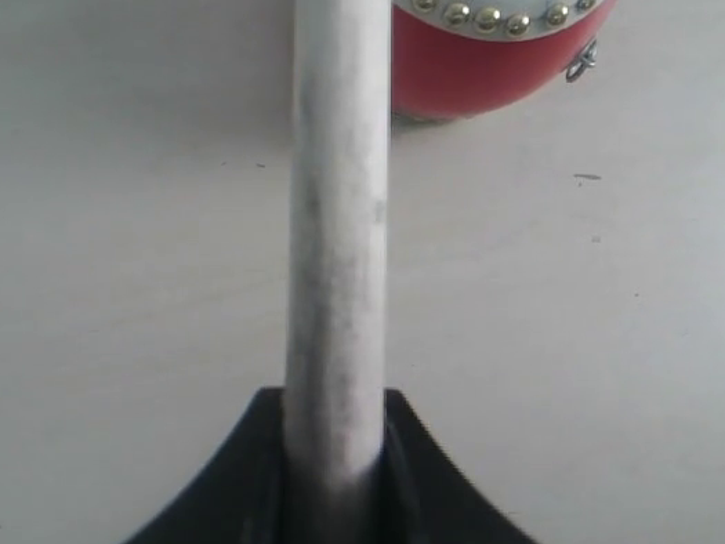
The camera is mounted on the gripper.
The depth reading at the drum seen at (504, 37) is 246 millimeters.
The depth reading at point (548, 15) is 244 millimeters.
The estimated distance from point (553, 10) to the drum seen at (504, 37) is 18 millimeters.
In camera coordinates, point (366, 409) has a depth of 92 millimeters.
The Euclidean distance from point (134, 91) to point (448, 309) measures 182 millimeters.
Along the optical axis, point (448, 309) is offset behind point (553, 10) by 85 millimeters.
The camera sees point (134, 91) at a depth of 318 millimeters.
